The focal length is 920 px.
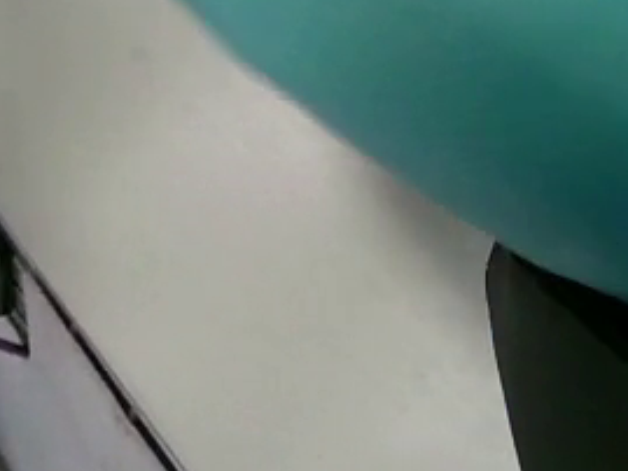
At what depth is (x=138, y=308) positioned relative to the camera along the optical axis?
1.207 feet

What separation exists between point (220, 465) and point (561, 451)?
27.3 centimetres

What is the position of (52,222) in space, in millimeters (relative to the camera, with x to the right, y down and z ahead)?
(-118, -6, 408)

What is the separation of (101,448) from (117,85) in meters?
0.27

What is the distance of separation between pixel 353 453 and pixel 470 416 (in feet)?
0.21

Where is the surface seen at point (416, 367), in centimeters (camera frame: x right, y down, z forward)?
(2.5, 3.2, 23.1)

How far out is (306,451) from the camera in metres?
0.30

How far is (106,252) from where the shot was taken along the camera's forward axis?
36.9 cm

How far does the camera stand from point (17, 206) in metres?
0.44

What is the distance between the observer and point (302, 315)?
265 millimetres

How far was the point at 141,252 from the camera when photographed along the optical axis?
0.34 metres

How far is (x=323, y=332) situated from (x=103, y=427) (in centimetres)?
24.8

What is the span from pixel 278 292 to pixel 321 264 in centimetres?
2.9

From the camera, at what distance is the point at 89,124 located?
0.33 m

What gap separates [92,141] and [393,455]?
0.16 meters

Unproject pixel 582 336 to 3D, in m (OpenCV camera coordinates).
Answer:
(0.031, 0.012, 0.108)

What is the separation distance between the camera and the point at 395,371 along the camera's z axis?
0.24 metres

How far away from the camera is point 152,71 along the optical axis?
27.1cm
